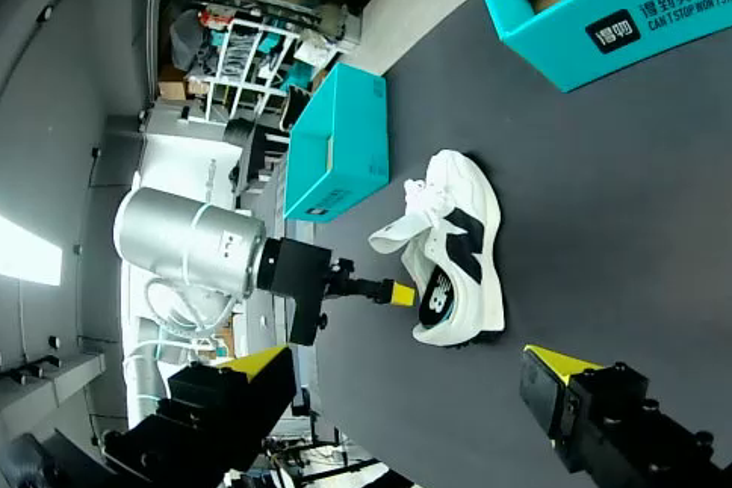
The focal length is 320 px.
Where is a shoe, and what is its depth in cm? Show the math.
Position in the image: (448, 227)
Opposite edges: (415, 182), (485, 331)
Size in pixels = √((485 − 415)² + (331 − 182)²) = 165 px
Real size ≈ 23.1 cm
Distance = focal length × real size ÷ size in pixels = 320 × 23.1 ÷ 165 = 44.8 cm
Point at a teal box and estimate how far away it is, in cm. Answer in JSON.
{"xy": [341, 136], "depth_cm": 63.0}
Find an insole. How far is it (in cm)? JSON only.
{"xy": [437, 301], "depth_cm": 41.5}
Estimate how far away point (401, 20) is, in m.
2.252
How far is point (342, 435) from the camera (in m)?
1.785
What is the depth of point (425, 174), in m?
0.589
